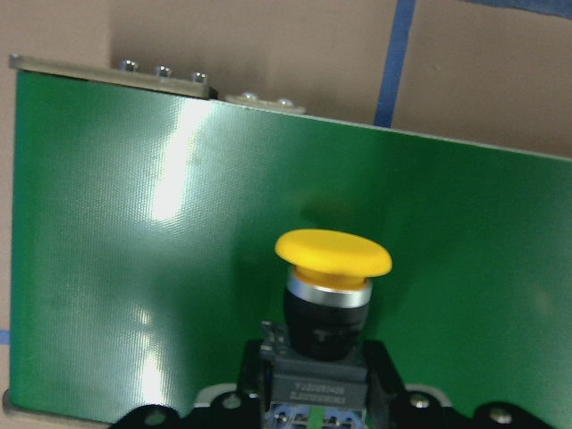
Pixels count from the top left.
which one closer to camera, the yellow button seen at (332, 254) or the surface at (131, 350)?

The yellow button seen at (332, 254), I think.

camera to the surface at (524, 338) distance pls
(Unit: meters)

0.181 m from the camera.

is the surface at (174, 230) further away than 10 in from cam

no

